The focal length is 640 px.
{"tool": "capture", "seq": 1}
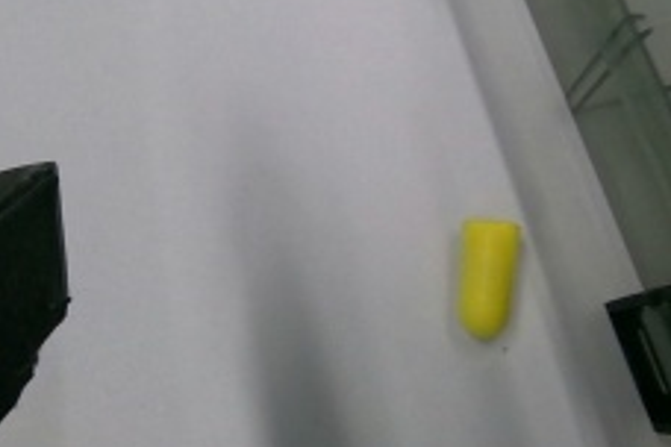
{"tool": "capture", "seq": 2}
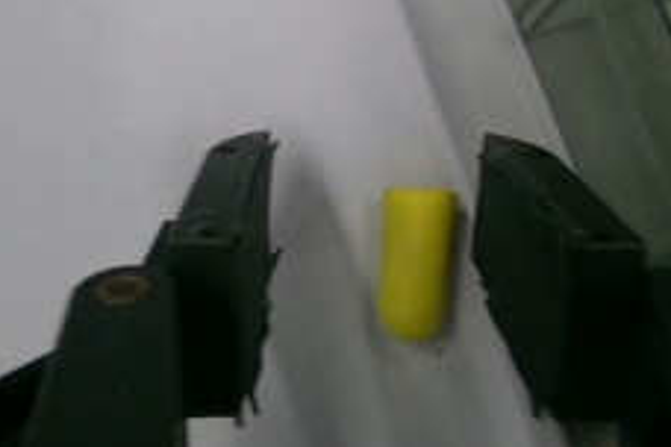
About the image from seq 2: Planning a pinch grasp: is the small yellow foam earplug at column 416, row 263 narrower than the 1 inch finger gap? yes
